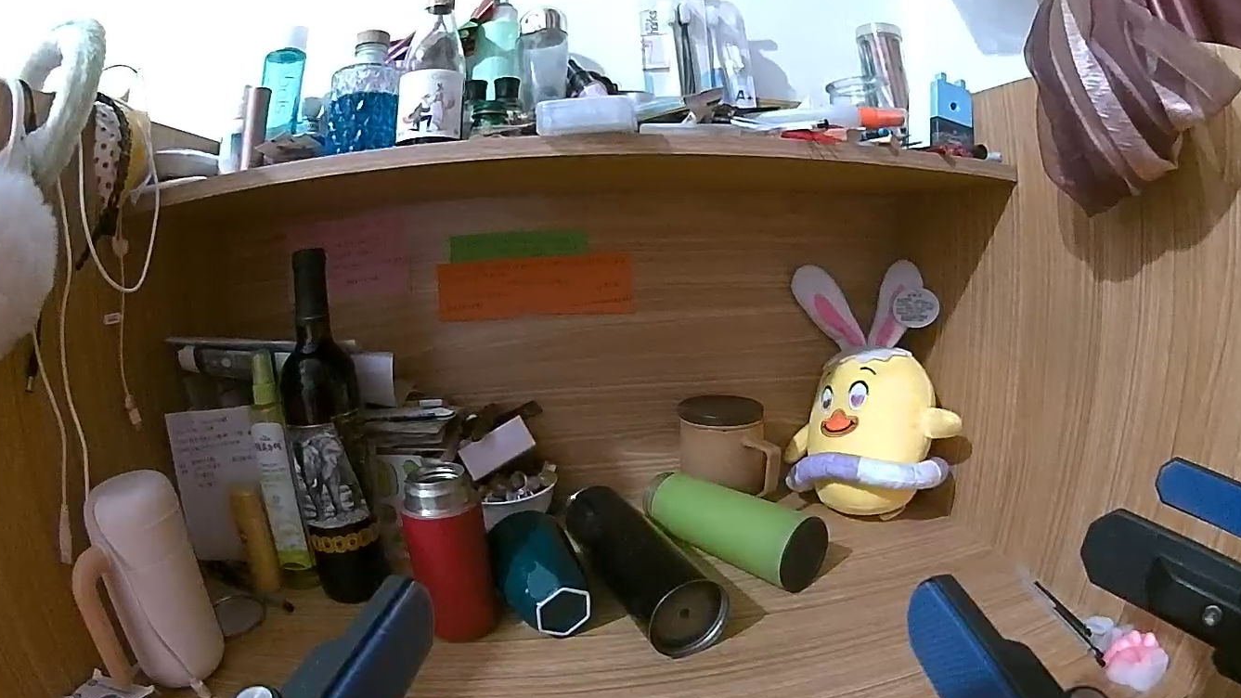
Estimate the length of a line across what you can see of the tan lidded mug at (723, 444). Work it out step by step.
Real size ≈ 9.5 cm
Edges: (679, 444), (772, 444)
Size in pixels = 772 − 679 = 93 px
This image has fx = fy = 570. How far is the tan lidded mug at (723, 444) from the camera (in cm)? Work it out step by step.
Distance from the camera = focal length × real size ÷ size in pixels = 570 × 9.5 ÷ 93 = 58.2 cm
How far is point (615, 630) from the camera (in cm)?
41.0
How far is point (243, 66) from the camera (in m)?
0.43
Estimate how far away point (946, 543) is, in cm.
51.8
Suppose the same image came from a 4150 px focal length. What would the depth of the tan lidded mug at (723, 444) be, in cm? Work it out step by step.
Distance from the camera = focal length × real size ÷ size in pixels = 4150 × 9.5 ÷ 93 = 423.9 cm
